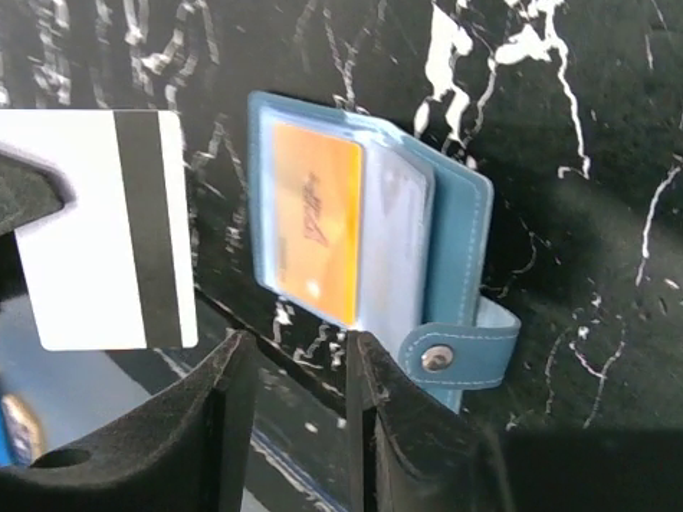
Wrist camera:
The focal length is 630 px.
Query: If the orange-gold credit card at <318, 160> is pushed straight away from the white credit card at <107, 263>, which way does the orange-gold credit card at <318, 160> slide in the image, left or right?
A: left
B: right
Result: B
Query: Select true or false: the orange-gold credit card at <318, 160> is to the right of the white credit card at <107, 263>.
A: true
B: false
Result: A
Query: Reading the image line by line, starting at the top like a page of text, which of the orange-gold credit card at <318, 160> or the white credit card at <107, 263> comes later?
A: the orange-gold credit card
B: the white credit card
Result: B
